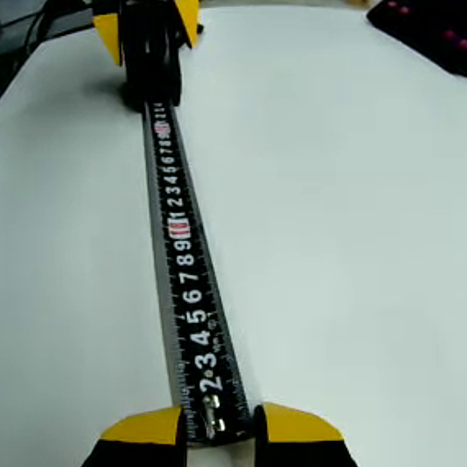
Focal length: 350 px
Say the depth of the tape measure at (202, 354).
13.4 cm
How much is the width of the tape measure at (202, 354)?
2.6 cm
